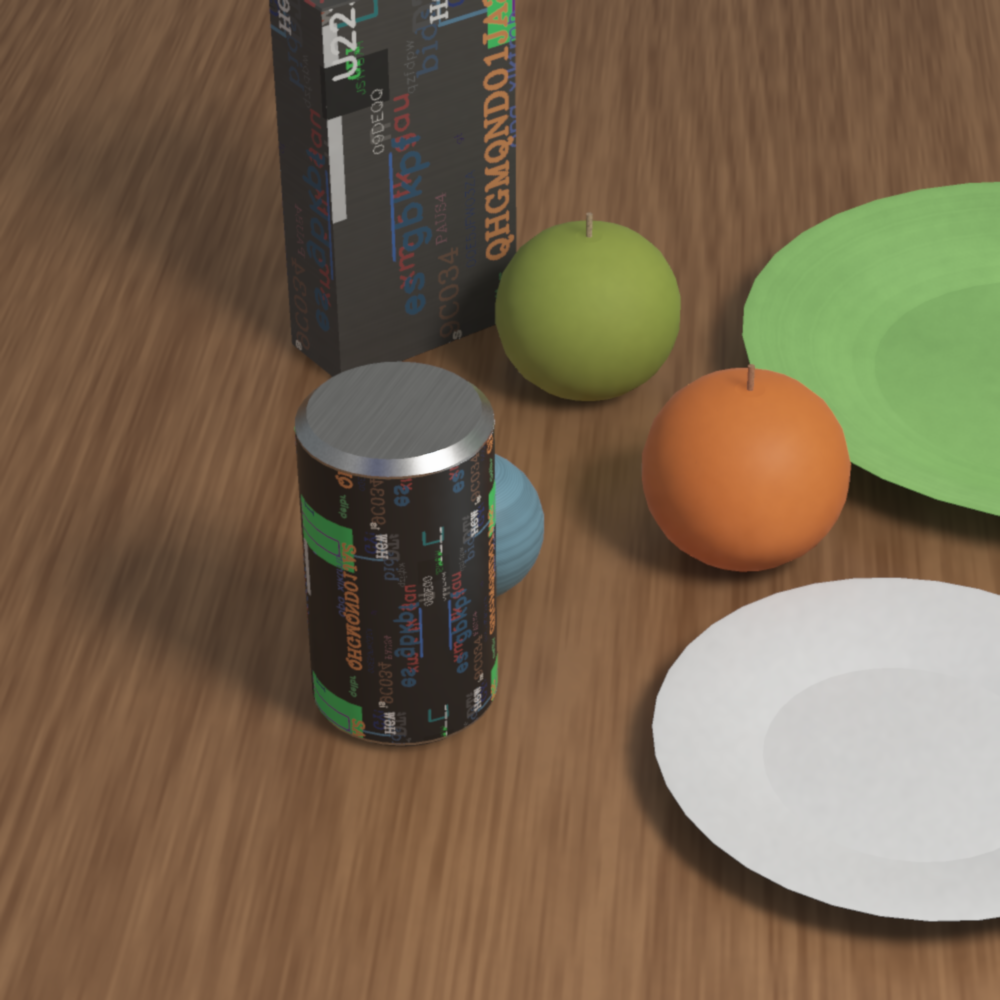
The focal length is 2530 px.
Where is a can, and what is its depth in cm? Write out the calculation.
Location: (399, 551)
Edges: (394, 362), (398, 745)
Span in the image = √((398 - 394)² + (745 - 362)²) = 383 px
Actual span ≈ 13.3 cm
Distance from the camera = focal length × actual span / span in the image = 2530 × 13.3 / 383 = 87.9 cm
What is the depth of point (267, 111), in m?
1.27
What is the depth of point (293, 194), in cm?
104.2
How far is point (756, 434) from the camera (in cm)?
91.7
